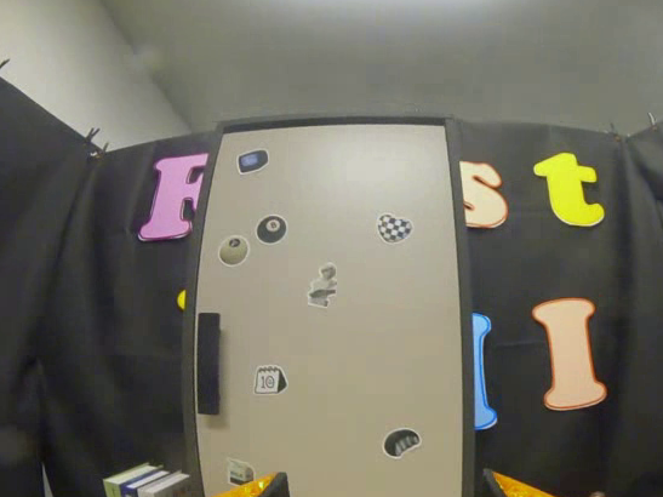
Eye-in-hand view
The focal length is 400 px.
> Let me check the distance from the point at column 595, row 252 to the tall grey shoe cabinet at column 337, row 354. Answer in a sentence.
The point at column 595, row 252 and the tall grey shoe cabinet at column 337, row 354 are 87.0 cm apart.
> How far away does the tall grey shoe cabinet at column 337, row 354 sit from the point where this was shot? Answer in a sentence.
The tall grey shoe cabinet at column 337, row 354 sits 45.7 cm from the camera.
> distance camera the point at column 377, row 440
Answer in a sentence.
The point at column 377, row 440 is at a depth of 41.5 cm.
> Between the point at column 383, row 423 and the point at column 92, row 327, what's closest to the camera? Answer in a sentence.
Comparing the point at column 383, row 423 with the point at column 92, row 327, the nearer to the camera is the point at column 383, row 423.
